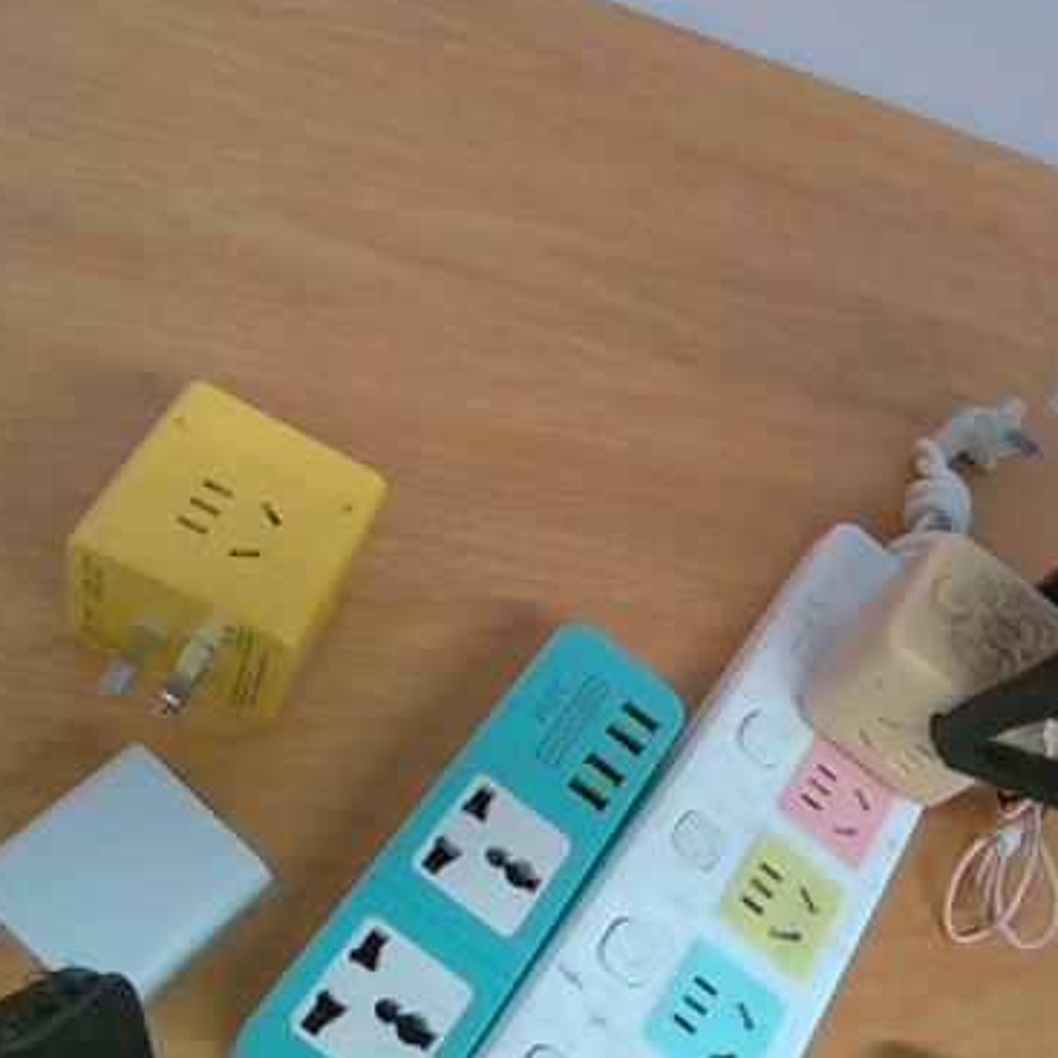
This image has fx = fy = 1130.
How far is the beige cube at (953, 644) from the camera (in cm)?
35.4
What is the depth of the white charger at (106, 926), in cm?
26.7
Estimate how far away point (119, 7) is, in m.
0.42
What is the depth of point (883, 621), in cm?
33.3
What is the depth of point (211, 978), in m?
0.29
